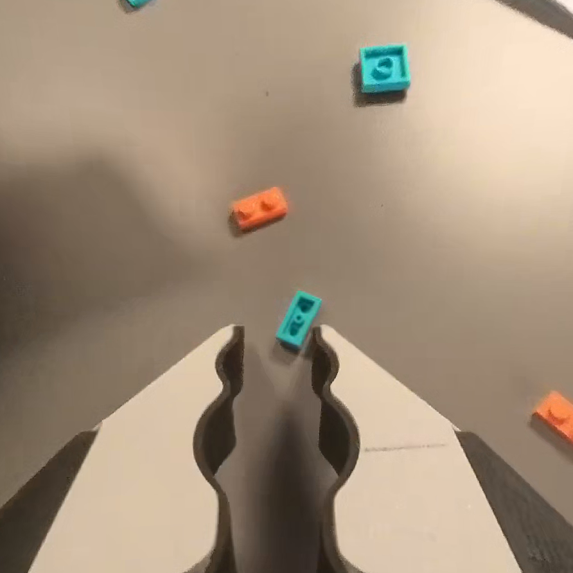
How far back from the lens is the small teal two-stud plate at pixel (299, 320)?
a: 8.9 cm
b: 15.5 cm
b

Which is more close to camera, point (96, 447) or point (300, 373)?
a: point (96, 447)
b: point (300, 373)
a

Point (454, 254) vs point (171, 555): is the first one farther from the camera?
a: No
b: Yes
b

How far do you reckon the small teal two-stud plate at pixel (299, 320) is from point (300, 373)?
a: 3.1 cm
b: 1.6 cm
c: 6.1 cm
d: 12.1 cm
b

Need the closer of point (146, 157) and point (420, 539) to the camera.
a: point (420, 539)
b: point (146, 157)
a

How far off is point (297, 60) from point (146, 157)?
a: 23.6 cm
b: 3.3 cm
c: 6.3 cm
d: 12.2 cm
c

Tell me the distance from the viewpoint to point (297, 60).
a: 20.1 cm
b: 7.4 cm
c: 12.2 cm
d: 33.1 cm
a

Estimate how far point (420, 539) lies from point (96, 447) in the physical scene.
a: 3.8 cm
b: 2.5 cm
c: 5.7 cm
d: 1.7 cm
c

